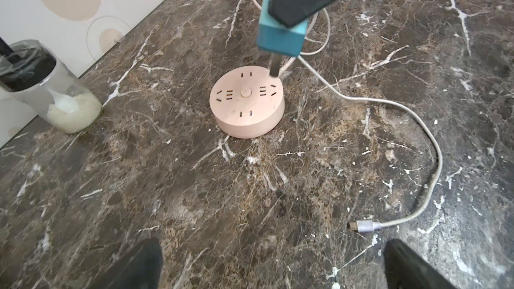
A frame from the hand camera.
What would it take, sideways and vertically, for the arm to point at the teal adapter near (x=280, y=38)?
Getting the TCP in line with the teal adapter near (x=280, y=38) takes 0.005 metres to the right and 0.068 metres up.
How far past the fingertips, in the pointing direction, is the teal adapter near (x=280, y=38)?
The fingertips would draw level with the teal adapter near (x=280, y=38) after a forward move of 0.069 metres.
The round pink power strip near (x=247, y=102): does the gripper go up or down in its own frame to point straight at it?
To aim directly at the round pink power strip near (x=247, y=102), the end effector must shift, in its own frame, down.
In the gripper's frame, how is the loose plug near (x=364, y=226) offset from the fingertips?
The TCP reaches the loose plug near (x=364, y=226) after a tool-frame translation of 0.094 metres to the right, 0.107 metres down and 0.098 metres forward.
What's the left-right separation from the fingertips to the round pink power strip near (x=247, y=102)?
Seen from the wrist camera, the round pink power strip near (x=247, y=102) is offset from the fingertips by 0.031 metres to the left.
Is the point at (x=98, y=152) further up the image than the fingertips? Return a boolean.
True.
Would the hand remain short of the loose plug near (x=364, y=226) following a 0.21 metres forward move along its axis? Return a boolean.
false
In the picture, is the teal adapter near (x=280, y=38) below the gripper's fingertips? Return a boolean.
False.
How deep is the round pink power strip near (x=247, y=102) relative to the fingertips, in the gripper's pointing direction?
The axial distance from the jaws to the round pink power strip near (x=247, y=102) is 0.215 metres.
